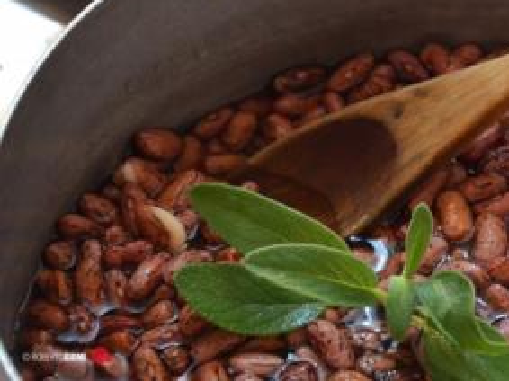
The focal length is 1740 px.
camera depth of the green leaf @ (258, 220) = 47 centimeters.
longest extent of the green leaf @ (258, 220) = 4 centimeters.
